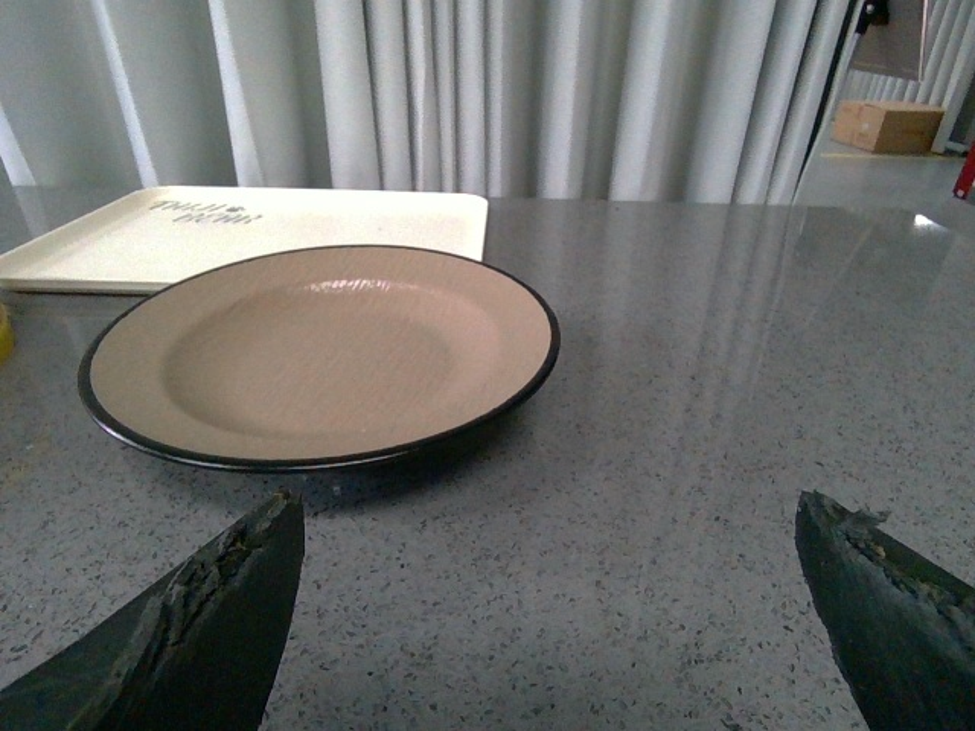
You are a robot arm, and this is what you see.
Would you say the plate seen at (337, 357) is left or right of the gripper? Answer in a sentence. Aligning the TCP with the plate seen at (337, 357) requires a shift to the left.
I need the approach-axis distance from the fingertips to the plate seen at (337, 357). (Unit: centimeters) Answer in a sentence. For the fingertips to be even with the plate seen at (337, 357), the arm must advance 21.9cm.
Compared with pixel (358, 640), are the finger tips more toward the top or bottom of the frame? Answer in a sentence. The finger tips are nearer the top of the frame than pixel (358, 640).
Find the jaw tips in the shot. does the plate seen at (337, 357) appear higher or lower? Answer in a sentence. The plate seen at (337, 357) is higher in the shot.
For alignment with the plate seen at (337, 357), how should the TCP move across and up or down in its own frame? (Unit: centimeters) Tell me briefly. Go 9.2cm left and 9.1cm down.
